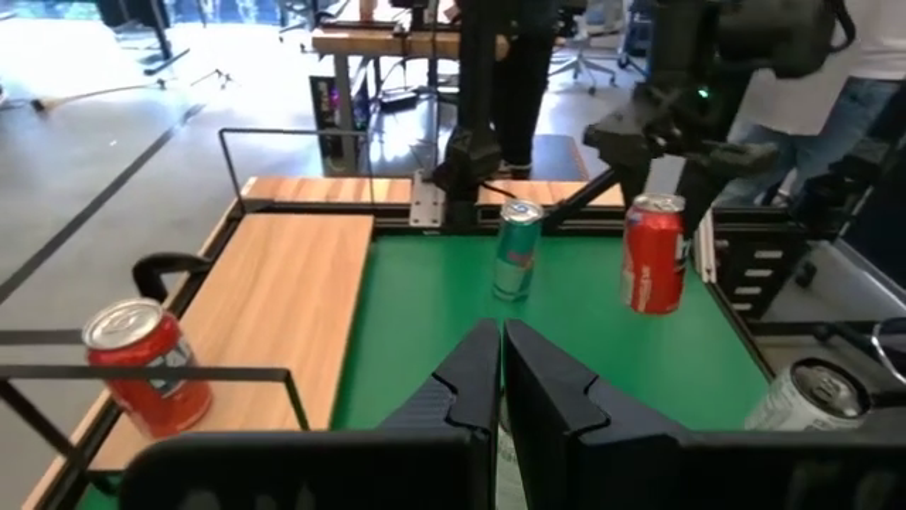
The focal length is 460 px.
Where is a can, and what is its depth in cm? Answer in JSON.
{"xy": [520, 211], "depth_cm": 58.4}
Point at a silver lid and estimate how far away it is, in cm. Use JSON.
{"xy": [123, 323], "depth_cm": 36.0}
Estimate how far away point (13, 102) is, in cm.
337.1
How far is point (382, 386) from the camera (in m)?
0.538
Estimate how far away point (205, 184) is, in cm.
257.0
